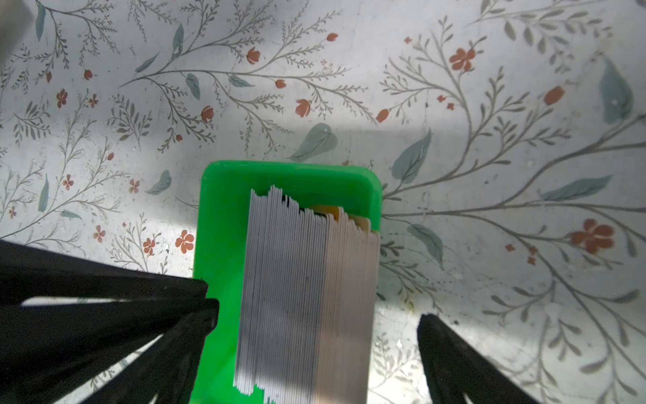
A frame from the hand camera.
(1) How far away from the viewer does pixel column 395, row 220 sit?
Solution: approximately 0.135 meters
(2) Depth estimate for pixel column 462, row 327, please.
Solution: approximately 0.123 meters
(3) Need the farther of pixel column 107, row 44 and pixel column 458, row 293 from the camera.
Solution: pixel column 107, row 44
